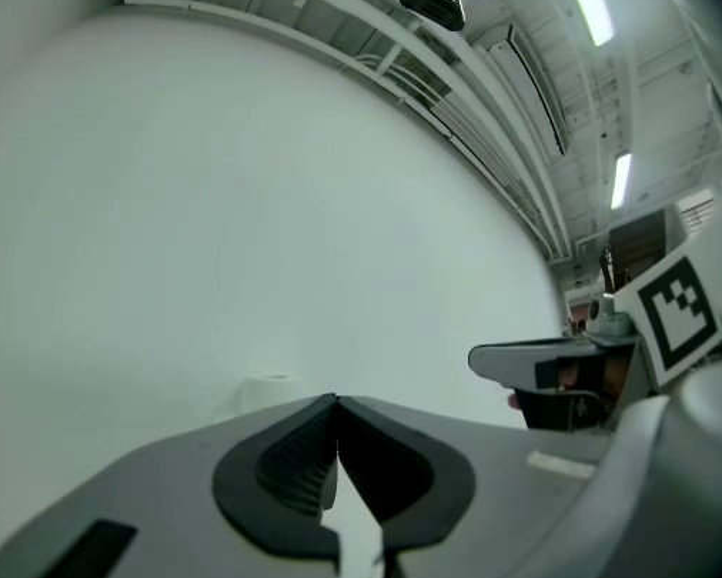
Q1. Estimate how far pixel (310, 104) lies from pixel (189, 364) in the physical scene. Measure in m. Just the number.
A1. 0.792

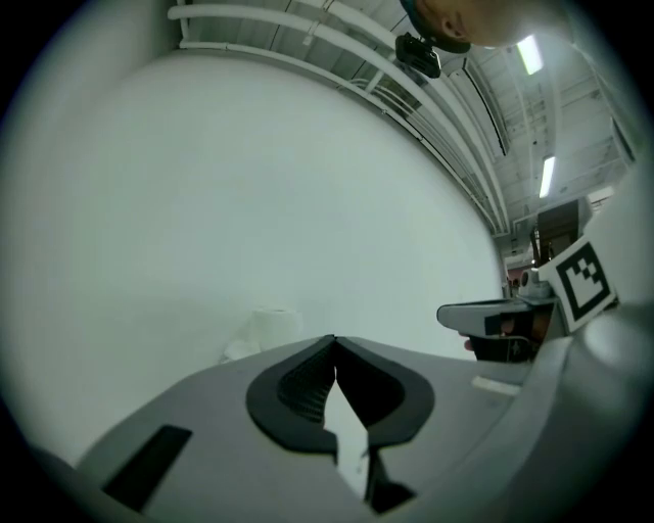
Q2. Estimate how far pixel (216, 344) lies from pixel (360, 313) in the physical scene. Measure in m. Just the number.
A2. 0.353

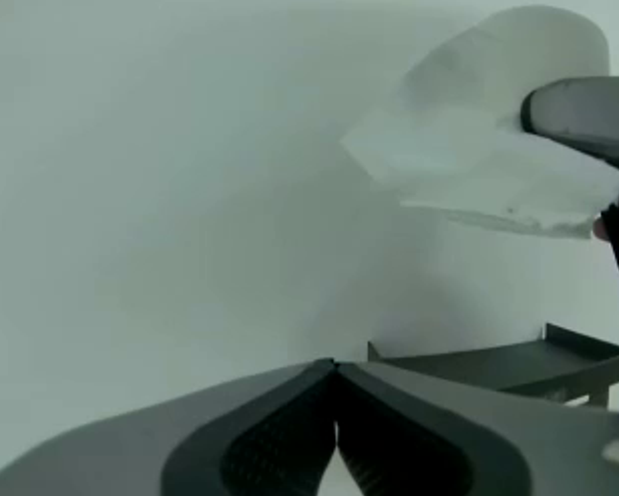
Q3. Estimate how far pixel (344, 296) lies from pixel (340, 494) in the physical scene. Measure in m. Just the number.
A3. 0.192

